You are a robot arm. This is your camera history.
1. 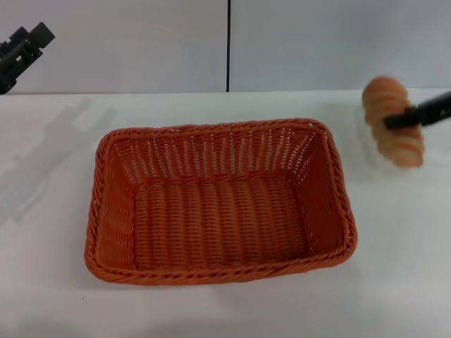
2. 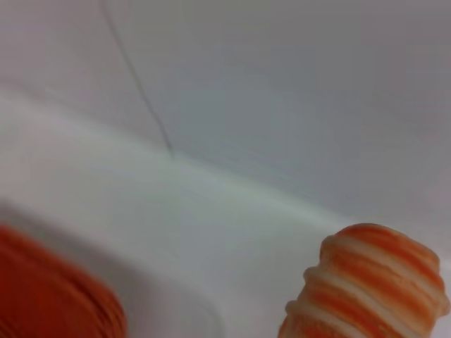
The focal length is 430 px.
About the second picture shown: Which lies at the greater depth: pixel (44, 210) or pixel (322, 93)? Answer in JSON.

{"estimate": "pixel (44, 210)"}

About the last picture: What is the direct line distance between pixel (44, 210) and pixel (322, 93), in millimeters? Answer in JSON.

{"estimate_mm": 255}

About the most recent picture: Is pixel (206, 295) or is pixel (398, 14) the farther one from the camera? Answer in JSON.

{"estimate": "pixel (206, 295)"}

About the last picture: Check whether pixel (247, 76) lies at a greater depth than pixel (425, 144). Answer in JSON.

{"estimate": true}

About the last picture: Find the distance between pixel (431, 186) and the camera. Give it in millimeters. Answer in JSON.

{"estimate_mm": 267}

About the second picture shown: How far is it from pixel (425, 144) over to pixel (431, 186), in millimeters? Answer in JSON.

{"estimate_mm": 33}

